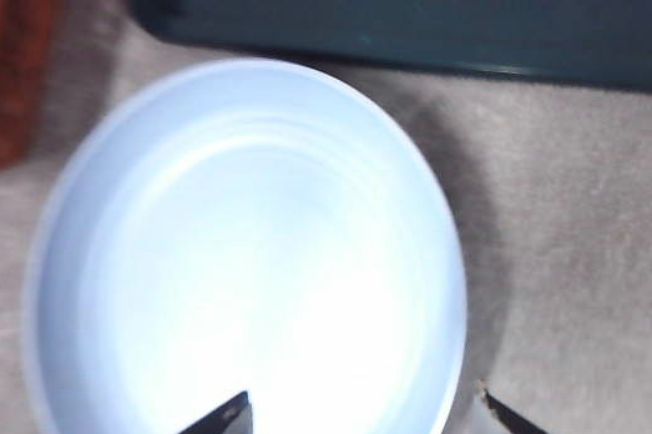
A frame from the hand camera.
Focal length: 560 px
Prompt: Is the gripper pointing at the light blue plate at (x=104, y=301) tightly enough, meaning within 5 centimeters? Yes or no?
Response: No.

Prompt: Advance the TCP 9 centimeters along its approach direction: would it remain short of the light blue plate? Yes or no?
Response: Yes.

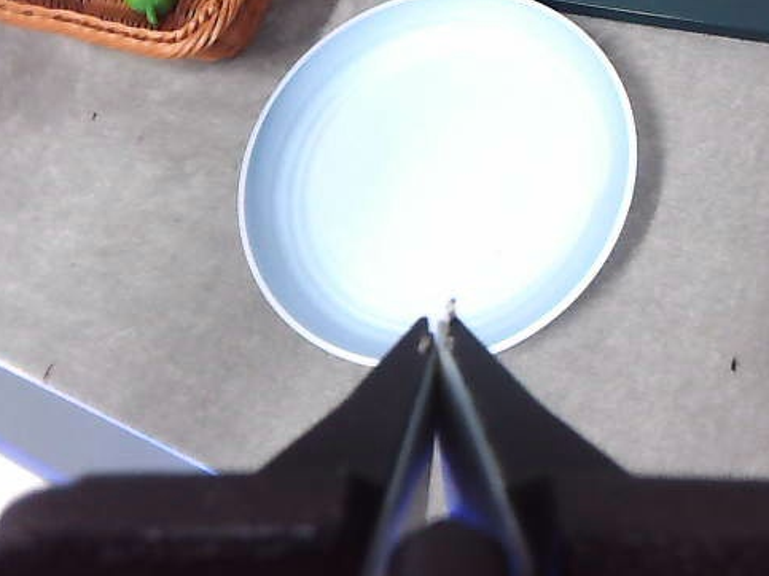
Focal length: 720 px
Prompt: Advance the TCP 14 centimeters along its approach direction: would it remain short of the blue plate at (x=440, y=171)? Yes or no?
Response: Yes.

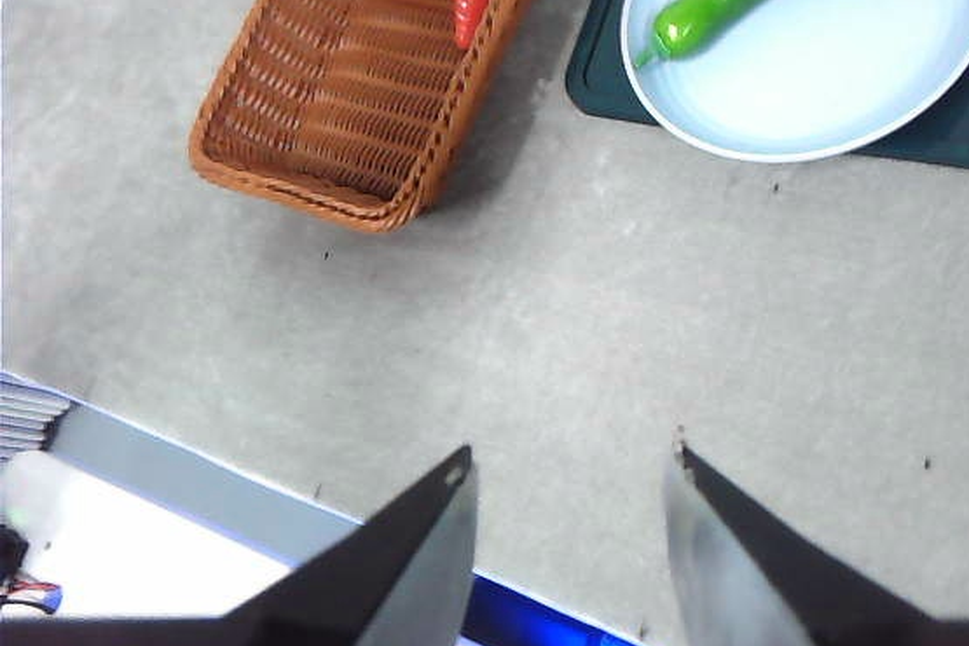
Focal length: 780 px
Prompt: Advance the TCP 80 centimeters along its approach direction: would it remain short of the plate at (x=875, y=74)? Yes or no?
Response: No.

